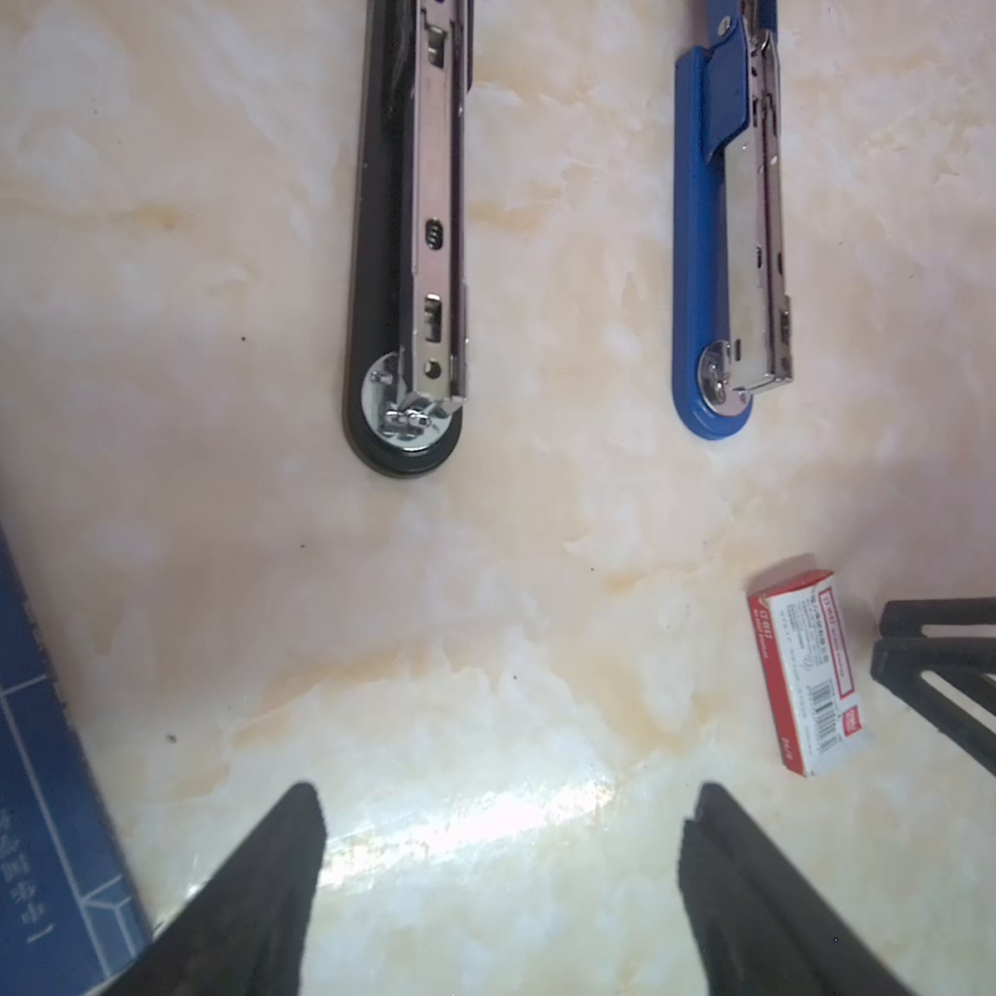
Seen from the wrist camera, should the robot steer its gripper right or left to approach the blue stapler at (730, 302)?
Answer: right
Is the white-and-red barcoded cardboard box at (797, 617) neither left of the centre nor in the exact middle of the photo?
Answer: yes
